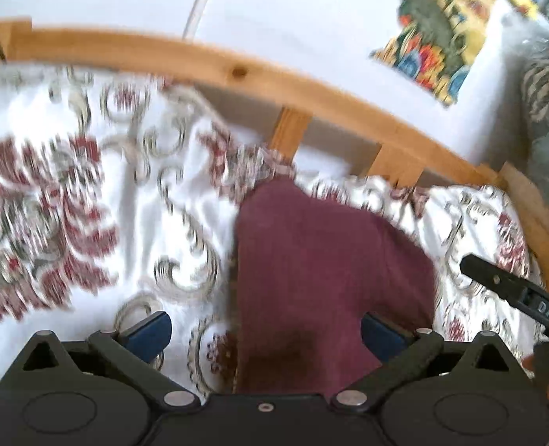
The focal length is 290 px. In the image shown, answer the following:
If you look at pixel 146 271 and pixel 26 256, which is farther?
pixel 146 271

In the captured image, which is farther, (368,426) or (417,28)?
(417,28)

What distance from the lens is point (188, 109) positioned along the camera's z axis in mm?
377

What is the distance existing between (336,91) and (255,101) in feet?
0.430

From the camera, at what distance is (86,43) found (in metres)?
0.307

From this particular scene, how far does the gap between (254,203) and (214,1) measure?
34.8 centimetres

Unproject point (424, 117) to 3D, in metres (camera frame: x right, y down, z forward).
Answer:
(0.321, -0.231, 0.545)

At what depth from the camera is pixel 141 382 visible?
2.39 inches

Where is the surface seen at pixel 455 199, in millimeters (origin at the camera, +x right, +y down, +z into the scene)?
(342, -50, 480)

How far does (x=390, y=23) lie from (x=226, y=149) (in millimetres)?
391

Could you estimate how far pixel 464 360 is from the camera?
0.066 meters

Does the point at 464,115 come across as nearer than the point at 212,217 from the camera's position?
No

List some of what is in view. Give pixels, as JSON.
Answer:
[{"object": "maroon cloth", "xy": [321, 270]}]

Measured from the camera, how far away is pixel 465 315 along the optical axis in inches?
13.95

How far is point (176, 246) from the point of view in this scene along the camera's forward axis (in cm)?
28.1

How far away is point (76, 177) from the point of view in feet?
0.758

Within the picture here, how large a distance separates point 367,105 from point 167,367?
1.517 feet

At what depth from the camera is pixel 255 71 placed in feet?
1.292
